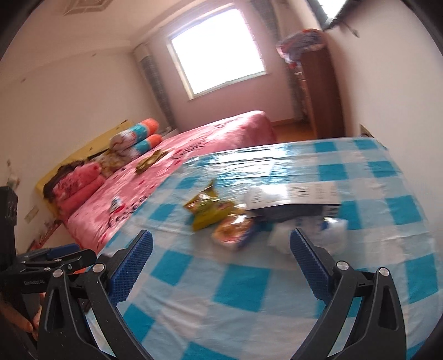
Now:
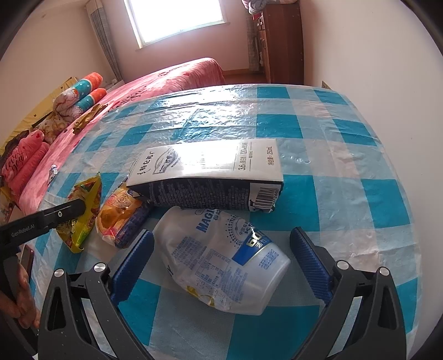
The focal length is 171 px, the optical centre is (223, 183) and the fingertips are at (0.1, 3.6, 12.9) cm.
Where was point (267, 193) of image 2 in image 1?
[333, 211]
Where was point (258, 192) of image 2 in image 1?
[328, 211]
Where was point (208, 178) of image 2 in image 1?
[300, 204]
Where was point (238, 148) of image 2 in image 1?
[314, 188]
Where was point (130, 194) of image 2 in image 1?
[246, 216]
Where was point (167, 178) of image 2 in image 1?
[278, 205]
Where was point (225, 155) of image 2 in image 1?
[307, 191]
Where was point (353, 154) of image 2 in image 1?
[380, 183]
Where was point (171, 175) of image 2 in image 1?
[280, 203]
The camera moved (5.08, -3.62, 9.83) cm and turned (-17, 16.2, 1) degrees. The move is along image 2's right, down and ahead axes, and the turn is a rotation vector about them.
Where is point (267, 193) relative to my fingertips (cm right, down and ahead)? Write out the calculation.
In image 1: (333, 211)
Lens distortion: too large to triangulate
Depth: about 11.3 cm
Right of the camera = (x - centre x) * depth / focal length = (267 - 223) * 11.3 / 171 = 2.9 cm
Down from the camera = (y - centre y) * depth / focal length = (193 - 183) * 11.3 / 171 = 0.7 cm
From the fingertips = (right, down, depth) - fingertips = (2.9, 0.7, 11.3) - (0.1, 3.6, 12.9) = (2.8, -2.9, -1.6) cm
Is that point where the fingertips would close? no
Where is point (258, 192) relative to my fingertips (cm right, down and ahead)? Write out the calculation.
In image 1: (328, 211)
Lens distortion: too large to triangulate
Depth: about 11.4 cm
Right of the camera = (x - centre x) * depth / focal length = (258 - 223) * 11.4 / 171 = 2.3 cm
Down from the camera = (y - centre y) * depth / focal length = (192 - 183) * 11.4 / 171 = 0.6 cm
From the fingertips = (right, down, depth) - fingertips = (2.3, 0.6, 11.4) - (0.1, 3.6, 12.9) = (2.2, -3.0, -1.5) cm
Is that point where the fingertips would close? no
